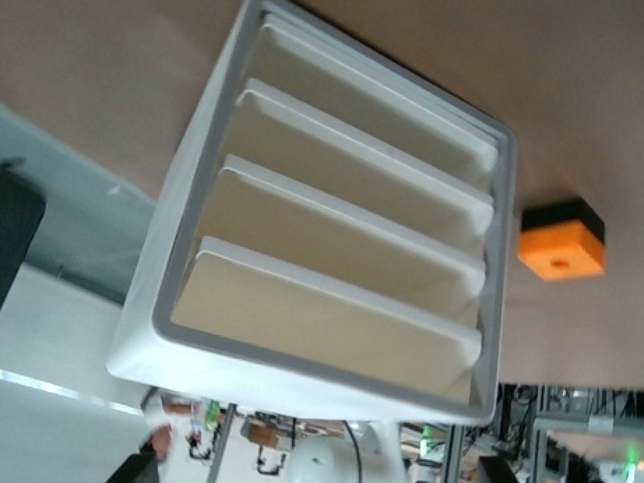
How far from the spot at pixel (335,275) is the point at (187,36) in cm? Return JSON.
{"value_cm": 27.8}
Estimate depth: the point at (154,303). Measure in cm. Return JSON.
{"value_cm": 33.9}
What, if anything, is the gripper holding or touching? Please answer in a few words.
Nothing that can be seen
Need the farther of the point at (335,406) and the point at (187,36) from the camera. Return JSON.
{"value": "point at (187,36)"}
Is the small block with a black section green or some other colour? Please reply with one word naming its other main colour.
Orange
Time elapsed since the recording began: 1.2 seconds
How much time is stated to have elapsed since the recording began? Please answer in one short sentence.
The stated elapsed time is 1.2 seconds.
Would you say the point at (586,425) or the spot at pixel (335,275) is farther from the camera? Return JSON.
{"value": "point at (586,425)"}
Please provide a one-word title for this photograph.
Workspace
